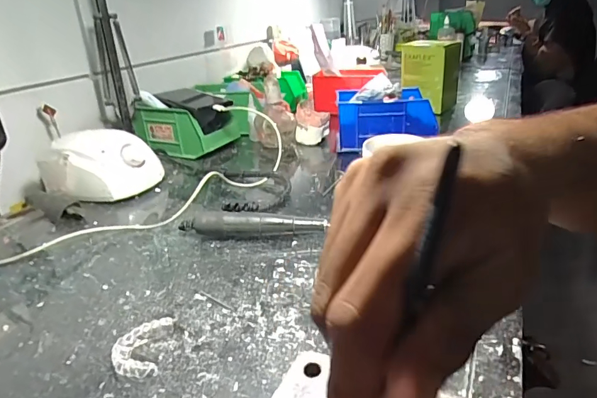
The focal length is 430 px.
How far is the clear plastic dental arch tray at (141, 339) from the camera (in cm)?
32.9
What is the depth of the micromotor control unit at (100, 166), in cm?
61.6
